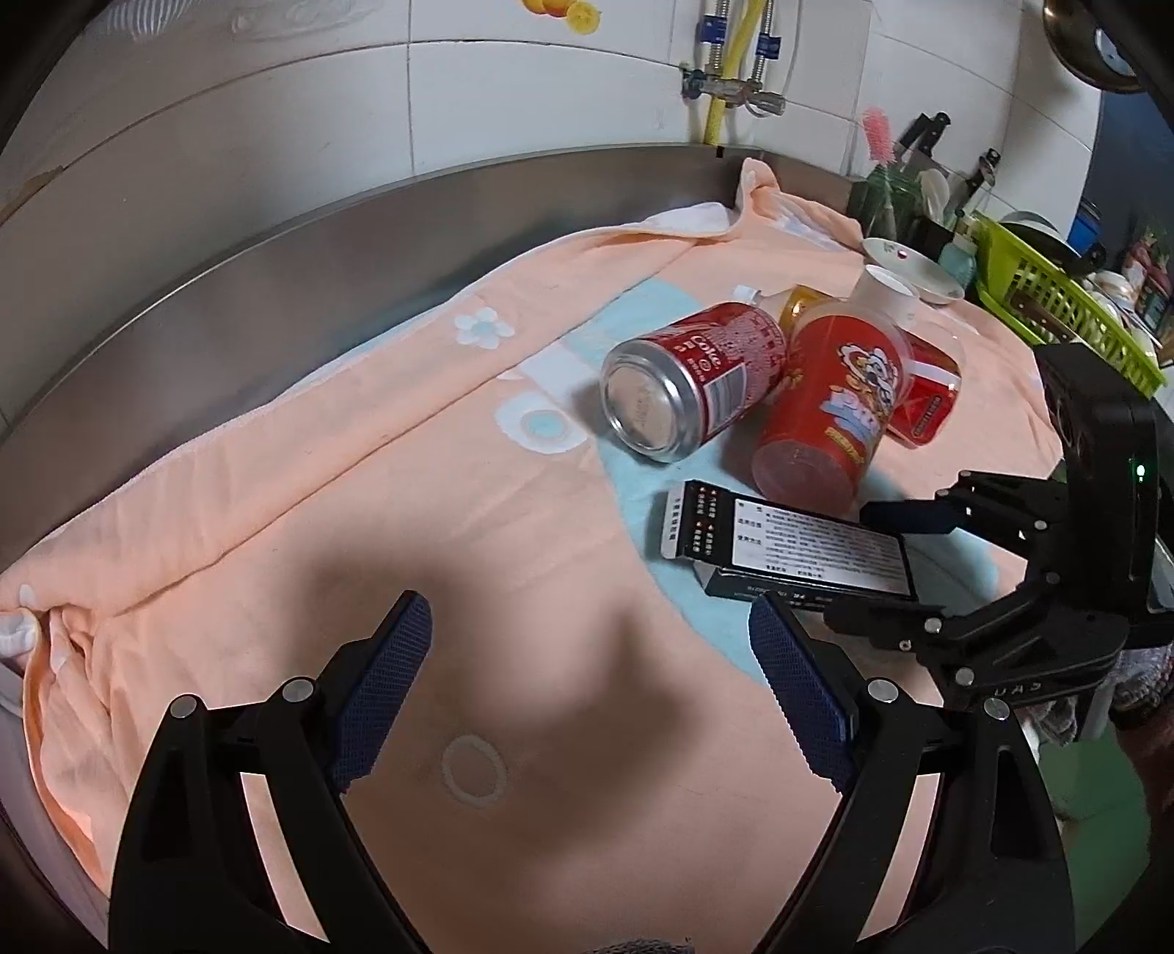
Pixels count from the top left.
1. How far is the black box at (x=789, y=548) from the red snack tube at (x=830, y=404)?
approx 7.1 cm
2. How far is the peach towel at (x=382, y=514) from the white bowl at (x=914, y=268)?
approx 80.0 cm
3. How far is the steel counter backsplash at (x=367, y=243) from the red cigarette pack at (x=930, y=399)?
approx 38.1 cm
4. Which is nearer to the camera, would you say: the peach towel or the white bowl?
Closer: the peach towel
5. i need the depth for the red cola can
I'd say 19.3 cm.
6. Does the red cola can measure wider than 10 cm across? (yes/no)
No
